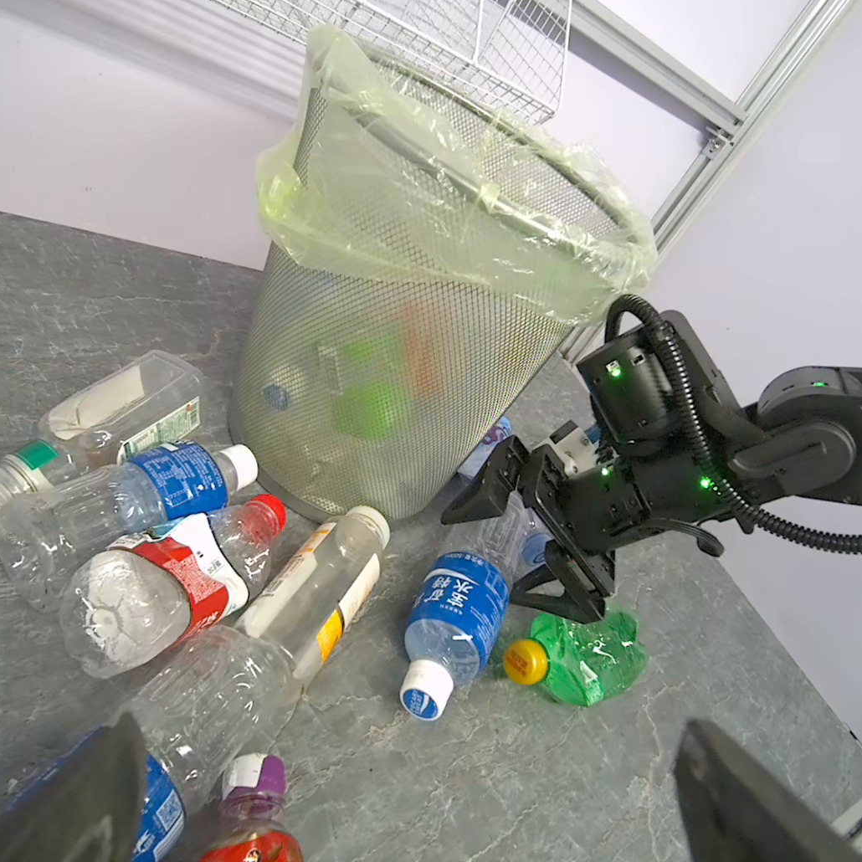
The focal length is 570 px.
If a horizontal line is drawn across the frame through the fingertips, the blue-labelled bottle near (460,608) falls above it.
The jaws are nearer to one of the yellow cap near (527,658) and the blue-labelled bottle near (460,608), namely the blue-labelled bottle.
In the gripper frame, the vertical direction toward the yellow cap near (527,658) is down.
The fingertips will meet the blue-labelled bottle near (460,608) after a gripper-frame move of 5.0 cm to the right, 19.3 cm down and 24.6 cm forward.
